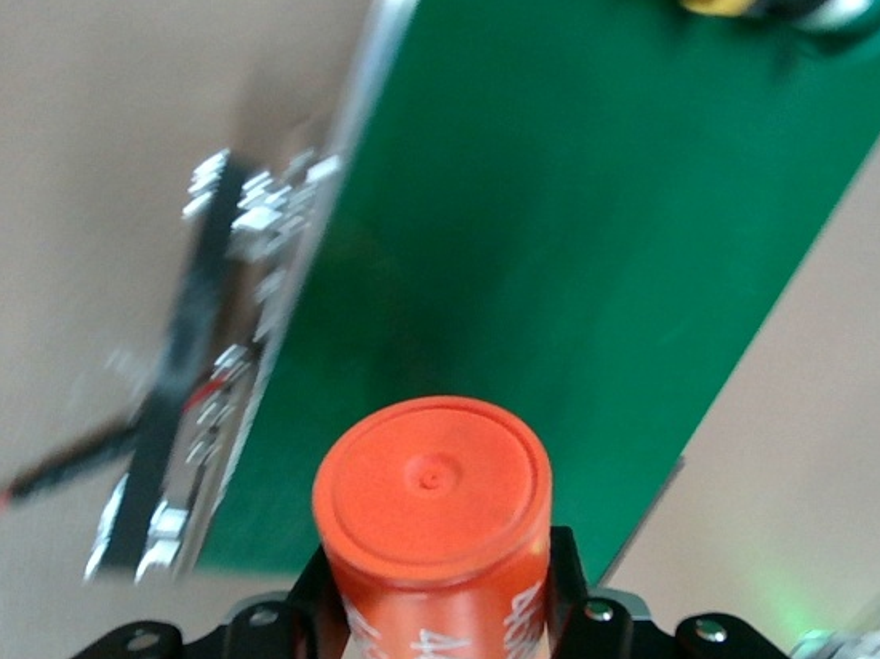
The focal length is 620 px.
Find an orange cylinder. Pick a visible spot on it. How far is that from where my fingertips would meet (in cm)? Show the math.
Where the fingertips would meet: at (450, 559), depth ≈ 16.4 cm
Orange cylinder: at (432, 493), depth ≈ 11.7 cm
Forward = object depth - fingertip depth = 11.7 - 16.4 = -4.7 cm
Right of the fingertips ≈ 0.0 cm
Down from the fingertips ≈ -3.1 cm
Distance = √(forward² + right² + down²) = √((-4.7)² + 0.0² + (-3.1)²) = 5.6 cm
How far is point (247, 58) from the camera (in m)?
0.188
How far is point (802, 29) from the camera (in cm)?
16.1
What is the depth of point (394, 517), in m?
0.113
